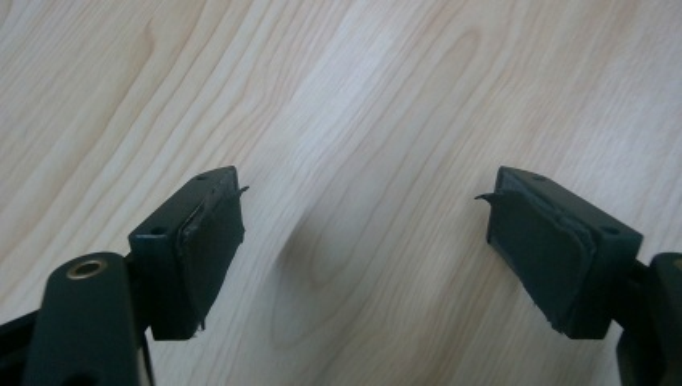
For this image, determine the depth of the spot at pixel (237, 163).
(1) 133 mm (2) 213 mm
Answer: 1
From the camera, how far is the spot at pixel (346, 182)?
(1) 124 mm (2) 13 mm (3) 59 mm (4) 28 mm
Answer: 1
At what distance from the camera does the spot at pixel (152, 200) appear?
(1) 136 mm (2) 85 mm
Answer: 1
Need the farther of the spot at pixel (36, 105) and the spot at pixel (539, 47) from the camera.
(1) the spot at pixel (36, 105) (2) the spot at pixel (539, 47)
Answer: 1
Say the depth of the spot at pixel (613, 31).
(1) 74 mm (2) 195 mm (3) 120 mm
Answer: 3
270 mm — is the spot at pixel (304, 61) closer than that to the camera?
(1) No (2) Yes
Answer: 2
